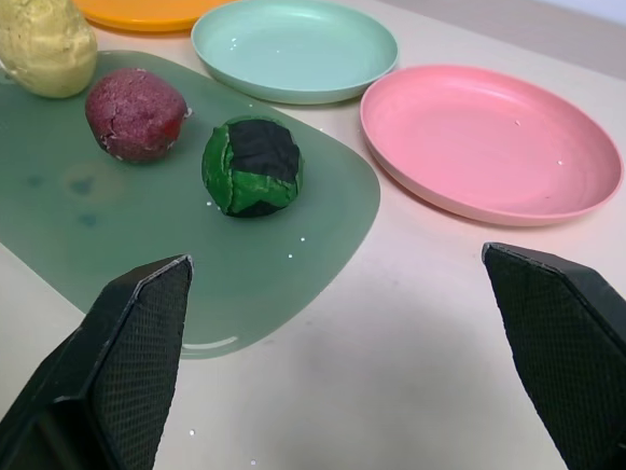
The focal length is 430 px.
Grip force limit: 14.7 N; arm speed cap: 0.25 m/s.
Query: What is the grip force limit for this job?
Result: 14.7 N
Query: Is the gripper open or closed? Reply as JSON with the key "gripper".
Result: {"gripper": "open"}
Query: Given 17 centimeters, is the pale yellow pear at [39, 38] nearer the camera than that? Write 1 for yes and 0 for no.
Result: 0
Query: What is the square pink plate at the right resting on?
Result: The pink plate is round, not square, and it rests on a whitish surface.
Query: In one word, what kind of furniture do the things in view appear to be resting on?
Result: Table
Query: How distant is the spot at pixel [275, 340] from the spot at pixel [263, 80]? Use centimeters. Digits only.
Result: 25.3
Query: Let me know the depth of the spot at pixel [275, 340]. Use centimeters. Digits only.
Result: 21.3
